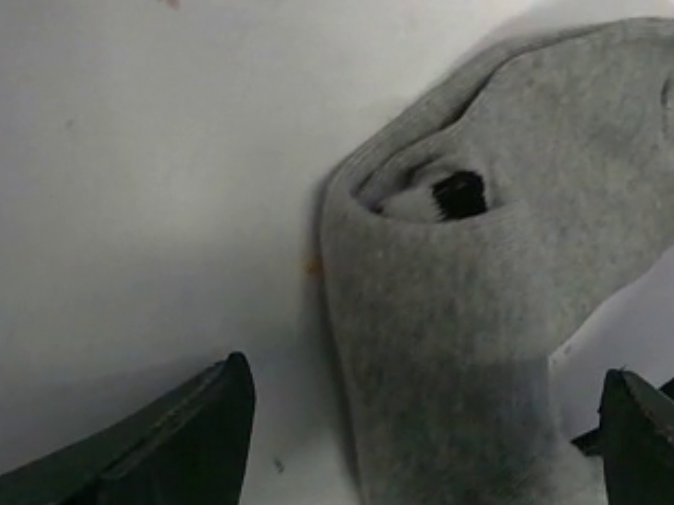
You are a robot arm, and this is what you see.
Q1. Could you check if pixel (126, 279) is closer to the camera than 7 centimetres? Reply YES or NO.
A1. NO

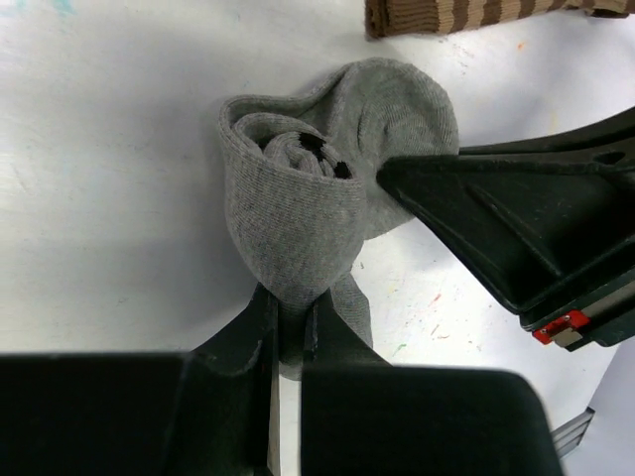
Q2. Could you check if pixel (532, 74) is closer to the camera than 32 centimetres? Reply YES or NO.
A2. YES

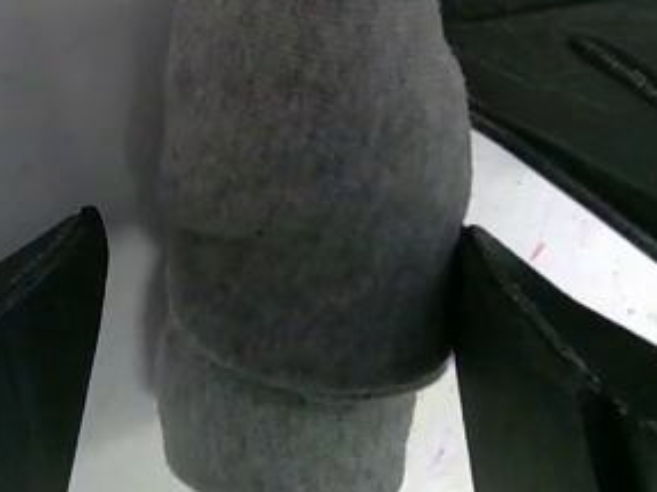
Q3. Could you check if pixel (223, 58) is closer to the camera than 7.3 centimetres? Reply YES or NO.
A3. NO

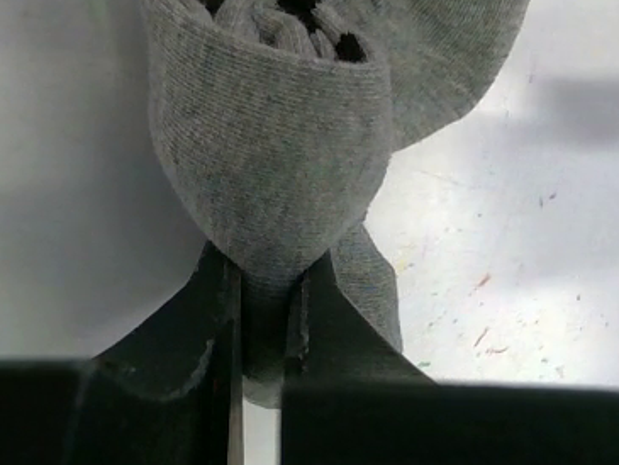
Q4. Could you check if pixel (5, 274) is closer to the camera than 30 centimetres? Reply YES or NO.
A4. YES

